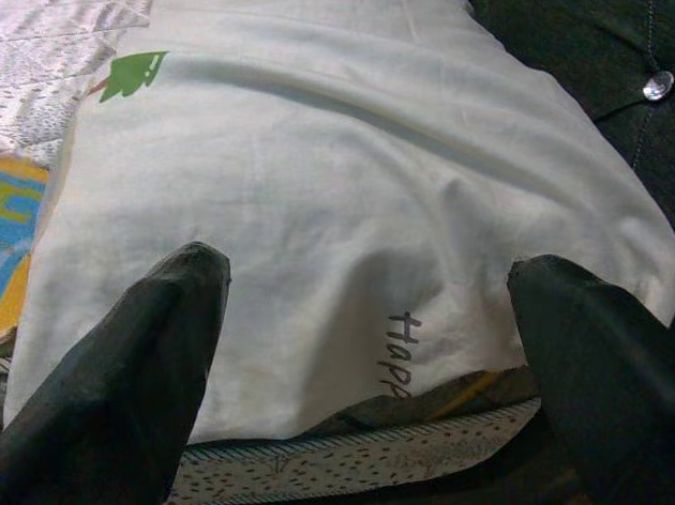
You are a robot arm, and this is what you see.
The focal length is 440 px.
The camera sees the white pillow seen at x=346, y=211 at a depth of 19.7 cm.
Along the camera's viewing axis, the spot at x=638, y=337 is 6.6 cm out.
The spot at x=647, y=80 sits 29.8 cm from the camera.
